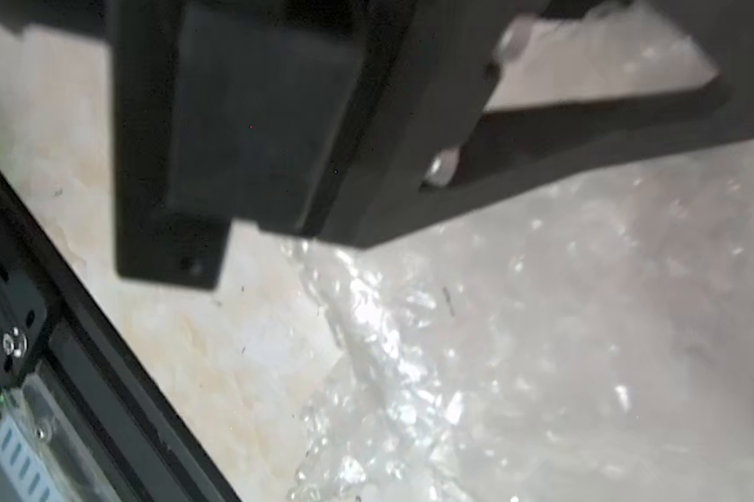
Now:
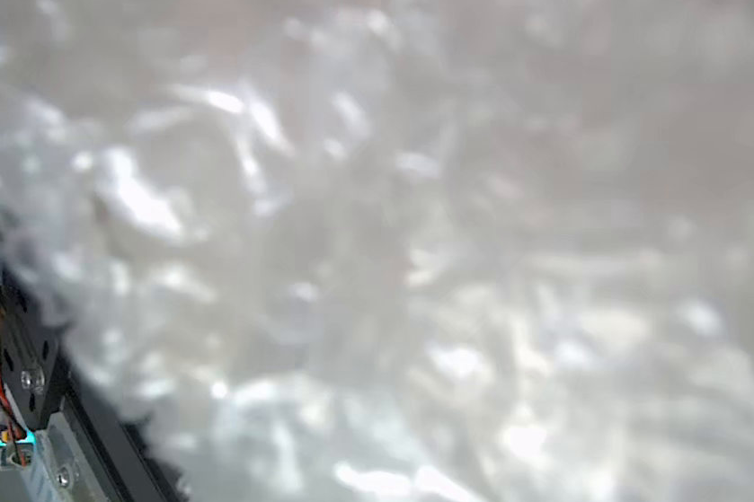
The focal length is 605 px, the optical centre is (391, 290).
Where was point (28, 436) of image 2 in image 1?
[1, 394]
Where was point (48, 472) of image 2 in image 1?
[20, 427]
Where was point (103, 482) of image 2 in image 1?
[86, 435]
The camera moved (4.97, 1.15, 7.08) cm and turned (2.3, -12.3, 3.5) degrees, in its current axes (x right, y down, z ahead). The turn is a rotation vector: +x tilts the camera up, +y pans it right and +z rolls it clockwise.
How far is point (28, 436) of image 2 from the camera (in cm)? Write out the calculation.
Match in image 1: (1, 394)
Lens distortion: small, but non-square pixels can throw off triangulation
Estimated depth ≈ 33.4 cm
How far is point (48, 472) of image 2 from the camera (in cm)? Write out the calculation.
Match in image 1: (20, 427)
Lens distortion: small, but non-square pixels can throw off triangulation
Estimated depth ≈ 32.7 cm
